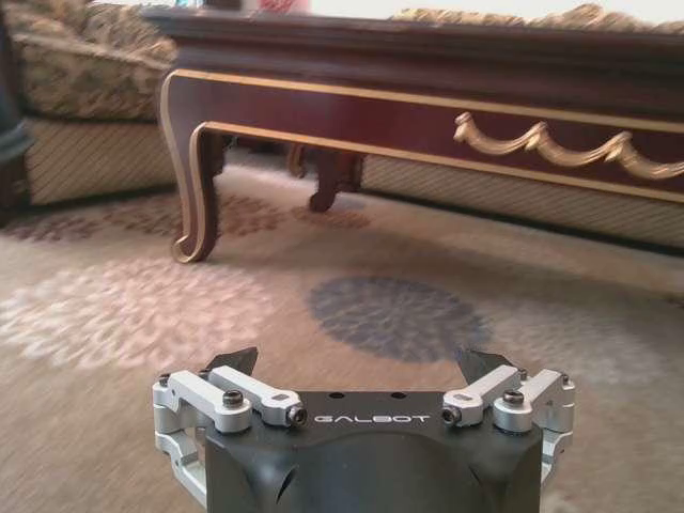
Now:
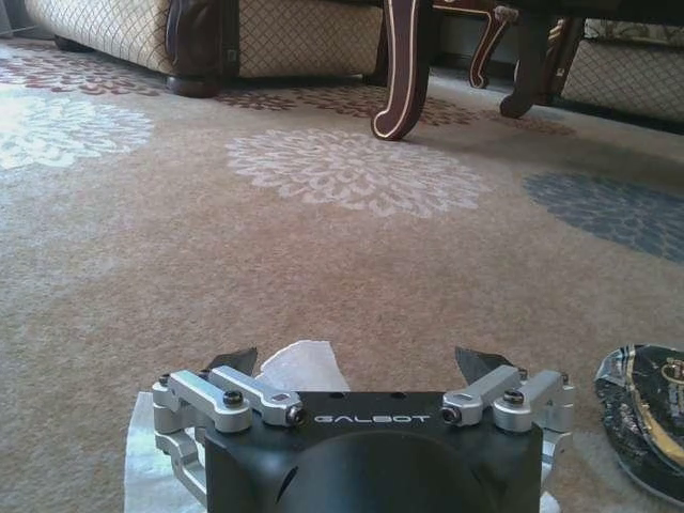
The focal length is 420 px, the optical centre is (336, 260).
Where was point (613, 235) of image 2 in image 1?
[368, 343]
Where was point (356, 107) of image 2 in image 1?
[168, 222]
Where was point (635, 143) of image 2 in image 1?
[415, 228]
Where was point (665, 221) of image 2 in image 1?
[414, 317]
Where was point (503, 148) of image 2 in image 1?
[301, 254]
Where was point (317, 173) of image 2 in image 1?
[103, 325]
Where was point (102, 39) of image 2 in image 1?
out of view
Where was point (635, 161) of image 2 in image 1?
[409, 250]
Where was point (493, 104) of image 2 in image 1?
[304, 198]
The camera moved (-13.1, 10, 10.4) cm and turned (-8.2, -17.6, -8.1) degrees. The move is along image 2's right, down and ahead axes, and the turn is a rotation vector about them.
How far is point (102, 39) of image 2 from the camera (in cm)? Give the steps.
Match in image 1: out of view, so can't triangulate
Depth by eye ~ 112.6 cm
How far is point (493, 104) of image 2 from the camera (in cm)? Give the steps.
Match in image 1: (304, 198)
Lens distortion: small
Corrected for the turn = (304, 198) rotated by (8.2, 17.6, 8.1) degrees = (450, 137)
Parallax in x = 450 - 493 = -43 px
Pixels from centre = 450 - 336 = 114 px
Depth = (focal length * move right - pixels from centre * move ahead) / parallax = (420 * (-13.1) - 114 * 10.4) / (-43) = (-5502 - 1185.6) / (-43) = -6687.6 / (-43) = 155.5 cm
